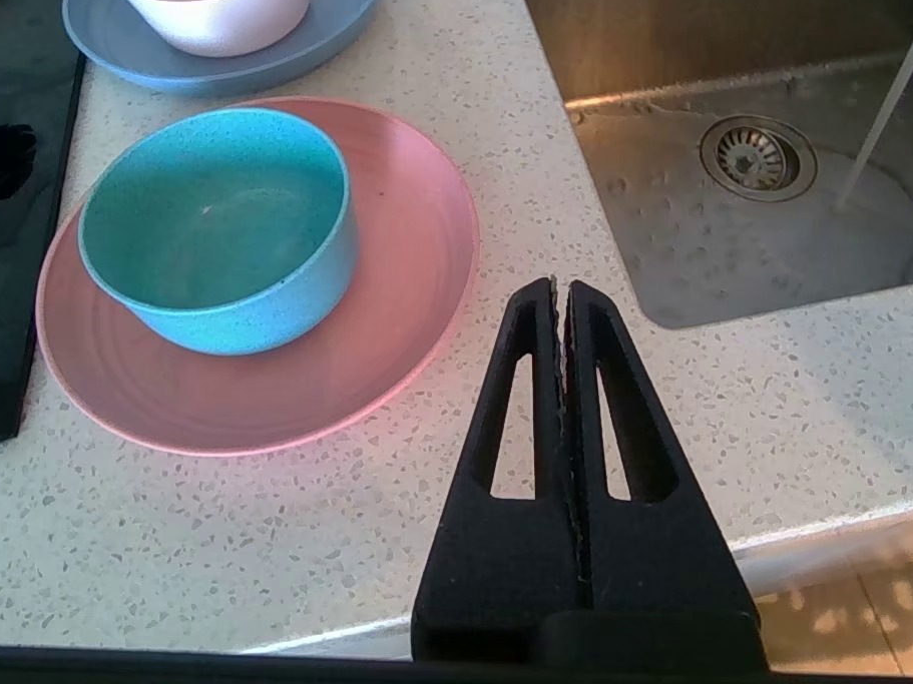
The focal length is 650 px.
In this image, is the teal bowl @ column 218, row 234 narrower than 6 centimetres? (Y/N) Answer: N
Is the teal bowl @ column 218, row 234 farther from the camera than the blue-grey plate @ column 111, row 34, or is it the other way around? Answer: the blue-grey plate
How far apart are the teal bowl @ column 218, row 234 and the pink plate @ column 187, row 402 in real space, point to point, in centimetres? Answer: ~8.8 centimetres
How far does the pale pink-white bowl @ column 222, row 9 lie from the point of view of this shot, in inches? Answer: ~14.5 inches
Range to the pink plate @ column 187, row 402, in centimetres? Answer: ~29.3 centimetres
